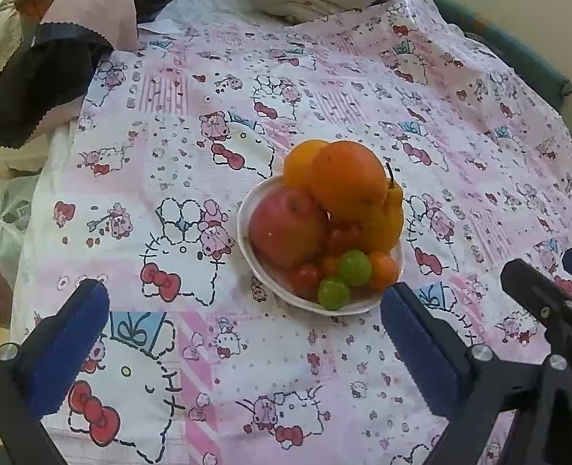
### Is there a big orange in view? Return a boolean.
true

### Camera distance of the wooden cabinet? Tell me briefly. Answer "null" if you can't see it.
null

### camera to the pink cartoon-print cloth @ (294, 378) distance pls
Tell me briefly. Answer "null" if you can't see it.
Maybe 27.1 centimeters.

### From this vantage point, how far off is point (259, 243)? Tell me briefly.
It's 31.8 centimeters away.

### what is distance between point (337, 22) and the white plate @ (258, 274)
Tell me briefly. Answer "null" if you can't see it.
Around 84.2 centimeters, point to point.

